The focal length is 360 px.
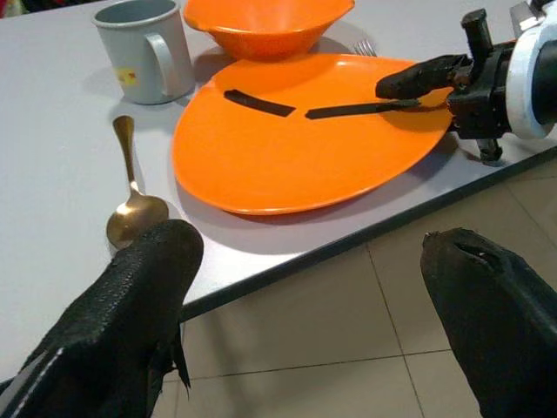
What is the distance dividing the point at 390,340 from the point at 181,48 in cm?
77.7

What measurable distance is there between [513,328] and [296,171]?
0.694 ft

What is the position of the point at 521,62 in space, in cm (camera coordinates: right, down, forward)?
(13.3, -8.1, 19.2)

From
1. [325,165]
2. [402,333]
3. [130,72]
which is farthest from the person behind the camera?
[402,333]

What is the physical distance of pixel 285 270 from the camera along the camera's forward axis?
0.729ft

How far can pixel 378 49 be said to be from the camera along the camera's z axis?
0.42m

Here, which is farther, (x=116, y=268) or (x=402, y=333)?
(x=402, y=333)

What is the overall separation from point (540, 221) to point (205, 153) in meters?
1.12

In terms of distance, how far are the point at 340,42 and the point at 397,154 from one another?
0.24 m

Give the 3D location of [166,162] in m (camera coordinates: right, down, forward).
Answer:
(-0.091, -0.040, 0.293)

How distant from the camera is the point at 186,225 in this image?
0.10m

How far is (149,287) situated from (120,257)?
0.01 m

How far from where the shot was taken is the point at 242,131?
1.012ft

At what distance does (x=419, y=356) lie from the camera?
0.83 metres

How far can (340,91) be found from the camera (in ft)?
1.10

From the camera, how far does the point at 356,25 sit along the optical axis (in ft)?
1.52

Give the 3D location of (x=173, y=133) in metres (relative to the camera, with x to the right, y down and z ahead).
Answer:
(-0.094, -0.069, 0.321)

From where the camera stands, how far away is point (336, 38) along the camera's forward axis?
1.454 feet

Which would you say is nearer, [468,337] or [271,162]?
[468,337]

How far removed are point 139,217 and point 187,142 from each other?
85 millimetres

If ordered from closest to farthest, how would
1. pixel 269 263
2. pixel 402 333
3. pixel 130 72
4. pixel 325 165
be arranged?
pixel 269 263 → pixel 325 165 → pixel 130 72 → pixel 402 333

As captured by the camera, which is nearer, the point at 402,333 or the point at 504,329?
the point at 504,329

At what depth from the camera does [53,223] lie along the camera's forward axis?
256mm
